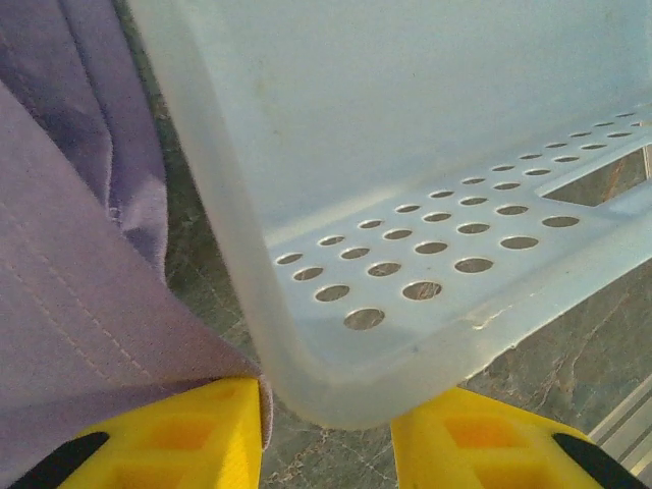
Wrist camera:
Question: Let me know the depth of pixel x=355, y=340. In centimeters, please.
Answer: 7.7 centimeters

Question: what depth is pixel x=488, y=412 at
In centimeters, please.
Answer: 7.1 centimeters

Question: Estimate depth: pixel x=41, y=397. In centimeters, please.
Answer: 10.5 centimeters

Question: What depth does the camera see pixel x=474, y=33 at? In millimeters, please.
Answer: 159 millimeters

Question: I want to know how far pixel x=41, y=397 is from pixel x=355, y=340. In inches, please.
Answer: 3.5 inches

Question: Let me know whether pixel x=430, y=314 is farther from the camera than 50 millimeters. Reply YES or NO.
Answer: YES

